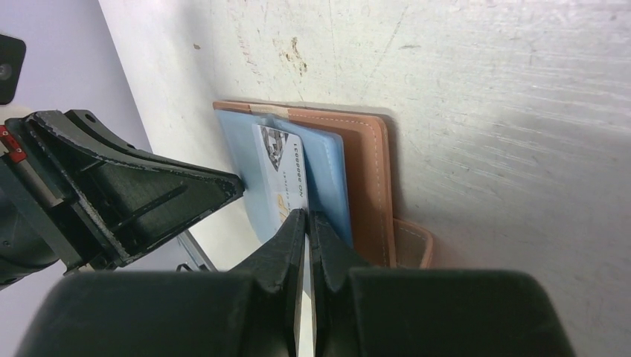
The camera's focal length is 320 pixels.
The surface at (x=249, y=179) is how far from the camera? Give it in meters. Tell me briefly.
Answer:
About 0.216m from the camera.
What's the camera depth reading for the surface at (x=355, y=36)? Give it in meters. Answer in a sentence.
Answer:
It's 0.111m away.
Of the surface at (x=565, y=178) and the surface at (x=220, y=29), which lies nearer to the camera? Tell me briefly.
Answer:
The surface at (x=565, y=178), it seems.
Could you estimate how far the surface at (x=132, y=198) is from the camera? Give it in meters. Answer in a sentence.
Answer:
It's 0.201m away.
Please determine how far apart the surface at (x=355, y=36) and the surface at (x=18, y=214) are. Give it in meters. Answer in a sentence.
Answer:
They're about 0.208m apart.
